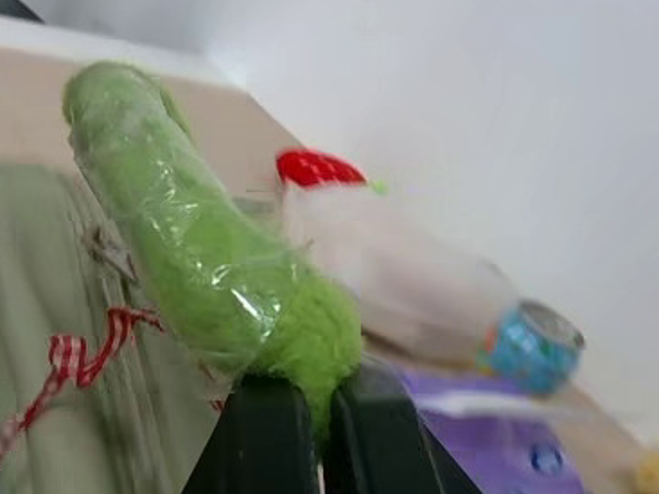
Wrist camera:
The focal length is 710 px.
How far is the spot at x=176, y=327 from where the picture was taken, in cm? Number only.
9.1

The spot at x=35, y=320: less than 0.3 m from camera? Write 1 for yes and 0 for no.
1

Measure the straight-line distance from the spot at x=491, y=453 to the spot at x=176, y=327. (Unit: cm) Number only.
34.2

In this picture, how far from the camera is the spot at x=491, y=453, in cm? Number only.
39.8

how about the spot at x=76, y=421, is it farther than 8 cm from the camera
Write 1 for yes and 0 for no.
1

